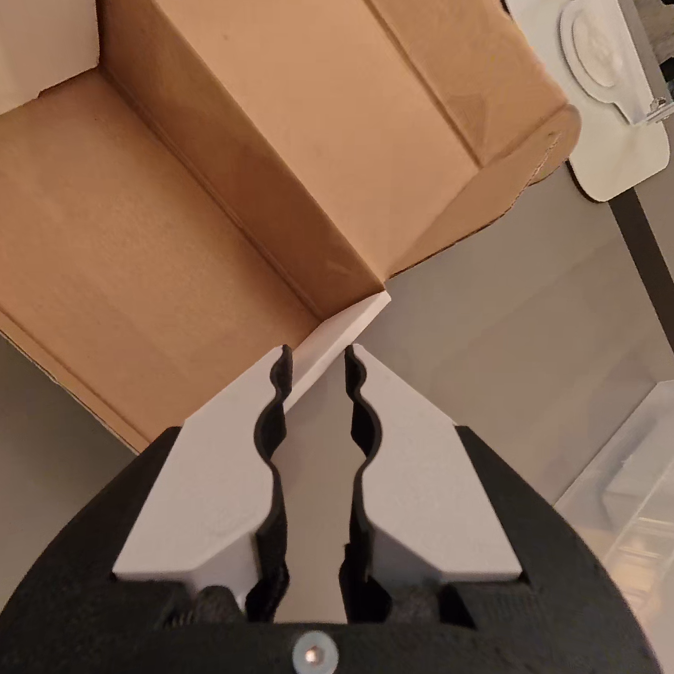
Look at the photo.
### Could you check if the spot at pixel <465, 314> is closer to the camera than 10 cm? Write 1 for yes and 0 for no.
0

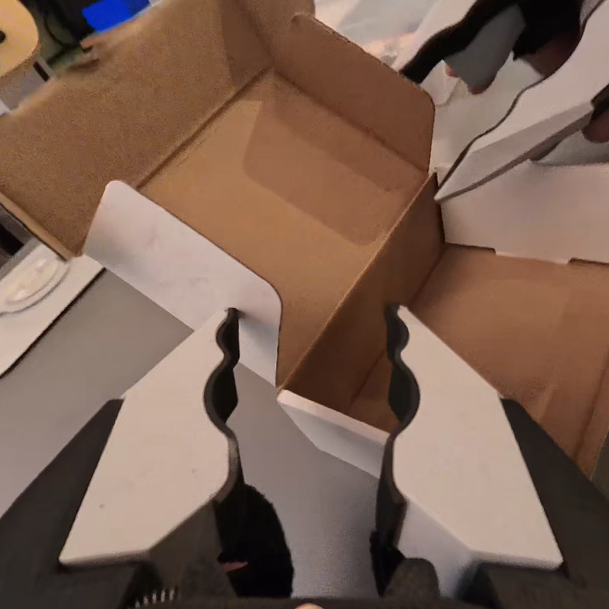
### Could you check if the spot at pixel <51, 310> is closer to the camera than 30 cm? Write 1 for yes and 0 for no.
0

